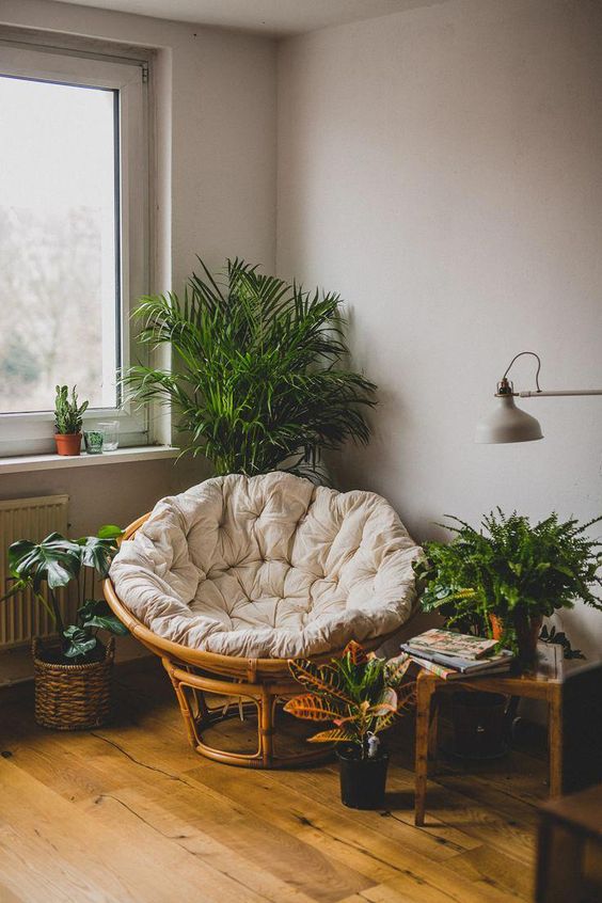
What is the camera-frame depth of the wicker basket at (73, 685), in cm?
359.4
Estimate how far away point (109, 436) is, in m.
4.141
